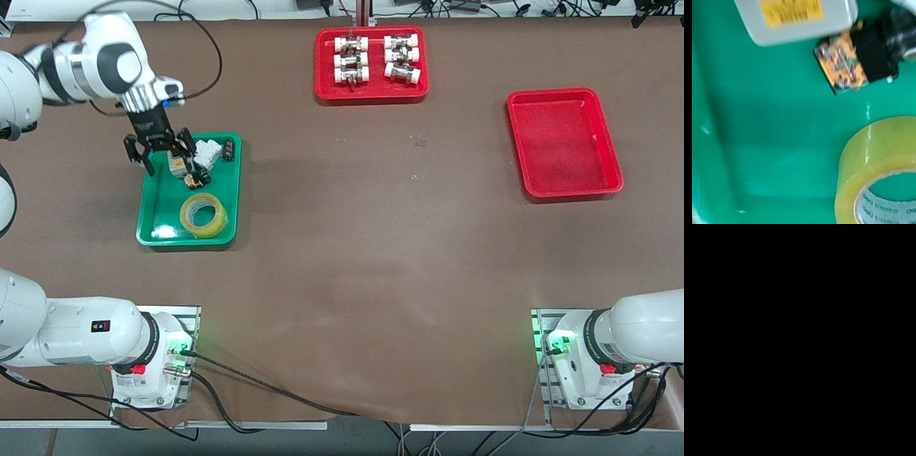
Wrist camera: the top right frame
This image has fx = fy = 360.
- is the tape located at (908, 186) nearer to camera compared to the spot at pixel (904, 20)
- no
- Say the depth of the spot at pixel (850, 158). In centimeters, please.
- Close to 26.7 cm.
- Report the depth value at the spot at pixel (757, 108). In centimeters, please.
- Close to 28.2 cm.
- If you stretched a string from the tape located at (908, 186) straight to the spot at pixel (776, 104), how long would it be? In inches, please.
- Roughly 5.3 in in a straight line.
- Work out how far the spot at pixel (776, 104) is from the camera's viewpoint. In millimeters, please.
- Depth: 278 mm.
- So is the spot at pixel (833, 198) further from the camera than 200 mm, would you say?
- yes
